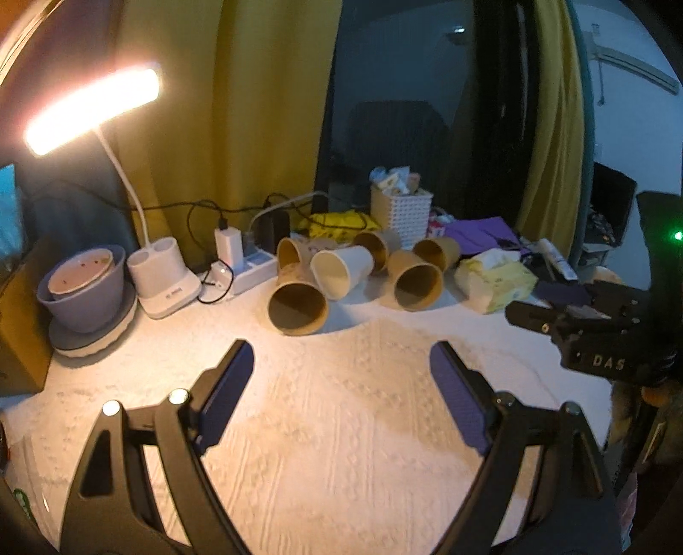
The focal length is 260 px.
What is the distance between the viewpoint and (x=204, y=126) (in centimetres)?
30.8

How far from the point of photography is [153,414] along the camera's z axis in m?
0.062

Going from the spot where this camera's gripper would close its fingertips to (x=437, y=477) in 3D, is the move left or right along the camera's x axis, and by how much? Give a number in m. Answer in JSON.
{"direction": "right", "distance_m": 0.085}

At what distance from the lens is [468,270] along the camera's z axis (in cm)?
37.1

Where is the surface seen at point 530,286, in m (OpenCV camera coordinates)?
(0.316, 0.016, 0.347)

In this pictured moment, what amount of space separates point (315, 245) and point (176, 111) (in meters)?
0.299

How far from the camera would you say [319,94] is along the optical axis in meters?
0.342

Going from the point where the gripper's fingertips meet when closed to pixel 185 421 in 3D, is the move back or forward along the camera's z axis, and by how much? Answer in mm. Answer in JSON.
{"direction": "back", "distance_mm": 66}

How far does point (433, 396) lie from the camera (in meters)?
0.239

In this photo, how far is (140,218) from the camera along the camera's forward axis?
0.292 metres

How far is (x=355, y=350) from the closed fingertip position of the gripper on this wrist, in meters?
0.173

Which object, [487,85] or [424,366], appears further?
[487,85]

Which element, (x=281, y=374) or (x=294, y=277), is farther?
(x=294, y=277)

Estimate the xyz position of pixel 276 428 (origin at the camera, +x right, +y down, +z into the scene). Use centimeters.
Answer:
(-5.6, 13.7, 20.4)

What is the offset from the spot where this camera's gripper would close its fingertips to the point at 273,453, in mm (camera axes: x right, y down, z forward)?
(-55, 115, 50)

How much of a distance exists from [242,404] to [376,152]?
642mm

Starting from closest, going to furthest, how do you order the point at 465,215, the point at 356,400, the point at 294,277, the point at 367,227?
1. the point at 356,400
2. the point at 294,277
3. the point at 367,227
4. the point at 465,215

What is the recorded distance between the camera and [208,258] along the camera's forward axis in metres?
0.396

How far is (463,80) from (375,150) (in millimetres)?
648

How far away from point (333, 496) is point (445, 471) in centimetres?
9.7

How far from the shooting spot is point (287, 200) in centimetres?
40.2

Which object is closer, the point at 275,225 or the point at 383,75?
the point at 275,225

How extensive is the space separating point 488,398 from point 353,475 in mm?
160

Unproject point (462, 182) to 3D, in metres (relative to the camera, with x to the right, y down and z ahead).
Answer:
(0.561, -0.427, 1.036)

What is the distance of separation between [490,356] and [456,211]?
991 millimetres

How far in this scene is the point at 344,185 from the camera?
1.952 feet

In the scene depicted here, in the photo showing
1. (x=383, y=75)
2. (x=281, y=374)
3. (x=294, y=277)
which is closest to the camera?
(x=281, y=374)
